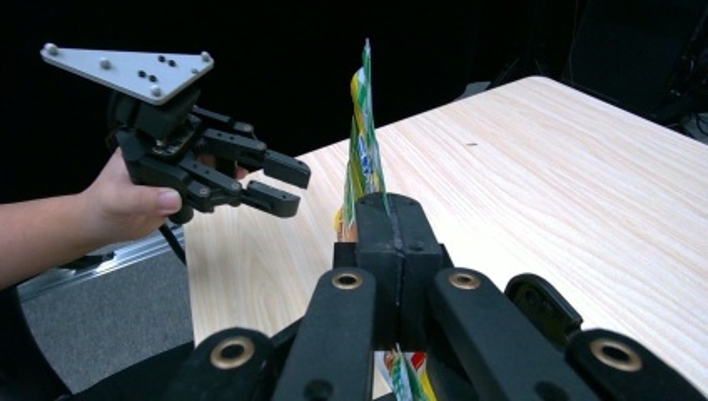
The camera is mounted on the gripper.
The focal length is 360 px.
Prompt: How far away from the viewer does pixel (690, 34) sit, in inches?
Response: 44.7 inches.

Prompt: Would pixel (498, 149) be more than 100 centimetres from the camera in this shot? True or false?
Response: False.

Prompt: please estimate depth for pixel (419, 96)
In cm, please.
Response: 147.4 centimetres.

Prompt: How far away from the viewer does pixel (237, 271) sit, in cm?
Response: 37.7 centimetres.

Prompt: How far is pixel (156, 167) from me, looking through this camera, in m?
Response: 0.253 metres.

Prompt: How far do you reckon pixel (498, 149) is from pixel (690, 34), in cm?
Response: 118.6 centimetres.

